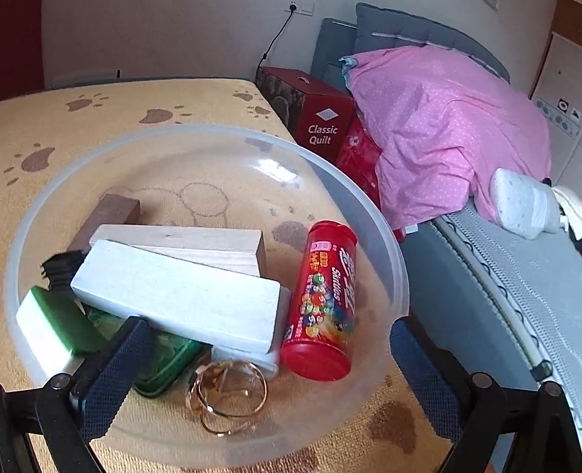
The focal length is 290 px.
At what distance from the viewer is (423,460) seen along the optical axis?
0.109 m

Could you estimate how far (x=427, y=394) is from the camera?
0.075m

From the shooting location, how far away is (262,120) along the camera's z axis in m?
0.328

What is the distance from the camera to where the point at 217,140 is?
223mm

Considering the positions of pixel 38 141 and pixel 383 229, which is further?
pixel 38 141

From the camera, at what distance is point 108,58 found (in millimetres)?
1065

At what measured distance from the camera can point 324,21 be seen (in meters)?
1.309

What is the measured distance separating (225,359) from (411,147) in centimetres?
104.5

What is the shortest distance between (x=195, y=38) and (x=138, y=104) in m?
1.263

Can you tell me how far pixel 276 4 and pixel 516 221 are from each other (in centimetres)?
152.2

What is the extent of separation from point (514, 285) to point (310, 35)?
155.1 cm

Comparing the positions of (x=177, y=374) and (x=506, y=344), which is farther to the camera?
(x=506, y=344)

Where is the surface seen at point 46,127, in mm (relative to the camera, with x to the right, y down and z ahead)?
(-274, -125, 227)

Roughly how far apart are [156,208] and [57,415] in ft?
0.524

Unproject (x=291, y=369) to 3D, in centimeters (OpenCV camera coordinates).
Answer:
(0.1, 5.9, 12.1)

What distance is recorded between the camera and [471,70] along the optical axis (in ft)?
3.490

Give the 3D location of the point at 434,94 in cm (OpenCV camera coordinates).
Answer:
(52.8, -51.3, 88.3)

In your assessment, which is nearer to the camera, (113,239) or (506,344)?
(113,239)

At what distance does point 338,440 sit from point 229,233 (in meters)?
0.113

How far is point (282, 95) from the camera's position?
4.017ft

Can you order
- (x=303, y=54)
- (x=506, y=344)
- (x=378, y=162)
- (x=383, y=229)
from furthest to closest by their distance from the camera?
1. (x=303, y=54)
2. (x=378, y=162)
3. (x=506, y=344)
4. (x=383, y=229)

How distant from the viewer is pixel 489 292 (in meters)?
0.757

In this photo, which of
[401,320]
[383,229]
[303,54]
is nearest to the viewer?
[401,320]
